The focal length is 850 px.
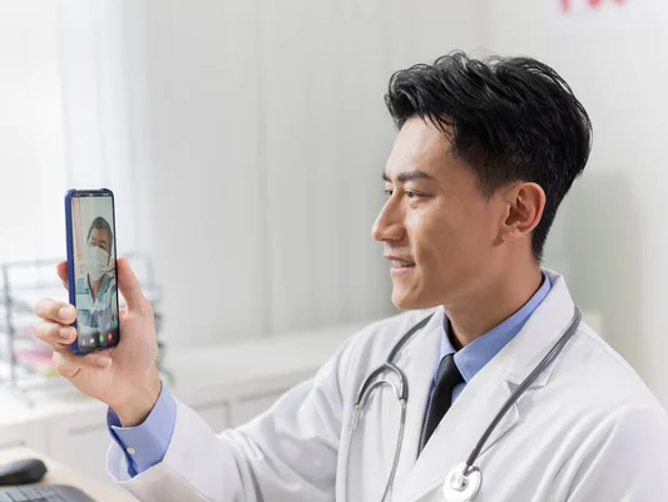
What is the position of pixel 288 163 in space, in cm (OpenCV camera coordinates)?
(-12, -24, 234)

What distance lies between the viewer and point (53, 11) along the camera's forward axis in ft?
6.51

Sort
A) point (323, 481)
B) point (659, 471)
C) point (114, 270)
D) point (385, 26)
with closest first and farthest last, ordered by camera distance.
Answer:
1. point (659, 471)
2. point (114, 270)
3. point (323, 481)
4. point (385, 26)

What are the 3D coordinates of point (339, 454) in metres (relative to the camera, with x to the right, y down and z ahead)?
(0.01, 0.31, 1.27)

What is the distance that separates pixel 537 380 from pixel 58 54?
1432mm

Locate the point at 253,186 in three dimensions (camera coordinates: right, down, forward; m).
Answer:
(-0.22, -0.18, 2.30)

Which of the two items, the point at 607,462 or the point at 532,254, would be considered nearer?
the point at 607,462

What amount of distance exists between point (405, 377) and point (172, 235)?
3.60 ft

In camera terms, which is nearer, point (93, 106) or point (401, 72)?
point (401, 72)

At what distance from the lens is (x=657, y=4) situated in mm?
2163

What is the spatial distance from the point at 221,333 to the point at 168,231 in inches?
12.7

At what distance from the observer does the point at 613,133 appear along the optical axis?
2.31m

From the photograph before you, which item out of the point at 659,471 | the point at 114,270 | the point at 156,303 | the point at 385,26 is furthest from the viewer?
the point at 385,26

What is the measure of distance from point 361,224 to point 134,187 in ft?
2.27

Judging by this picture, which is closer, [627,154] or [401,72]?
[401,72]

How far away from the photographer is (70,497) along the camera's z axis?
117cm

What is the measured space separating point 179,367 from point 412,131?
42.6 inches

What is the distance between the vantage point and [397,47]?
8.13 feet

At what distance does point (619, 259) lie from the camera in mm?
2318

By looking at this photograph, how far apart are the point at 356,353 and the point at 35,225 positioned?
3.22 feet

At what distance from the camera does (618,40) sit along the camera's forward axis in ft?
7.46

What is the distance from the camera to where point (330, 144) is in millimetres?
2408

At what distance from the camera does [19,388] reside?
1.80m
